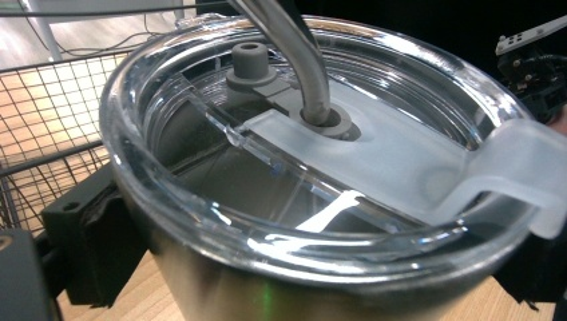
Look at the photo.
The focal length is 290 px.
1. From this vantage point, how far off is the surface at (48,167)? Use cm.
About 26.5 centimeters
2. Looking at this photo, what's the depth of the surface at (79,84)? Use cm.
About 38.0 centimeters
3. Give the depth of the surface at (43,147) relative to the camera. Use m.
About 0.285 meters
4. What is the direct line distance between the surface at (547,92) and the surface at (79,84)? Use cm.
About 55.8 centimeters
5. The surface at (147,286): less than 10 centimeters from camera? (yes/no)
No
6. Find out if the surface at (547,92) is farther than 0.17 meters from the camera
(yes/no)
Yes
